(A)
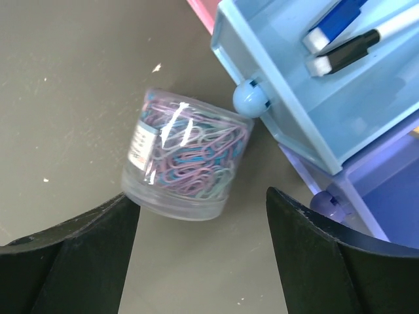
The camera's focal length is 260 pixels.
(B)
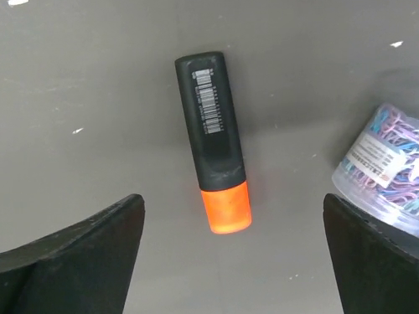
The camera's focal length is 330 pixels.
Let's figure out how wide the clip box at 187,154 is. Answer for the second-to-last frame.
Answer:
5.3 cm
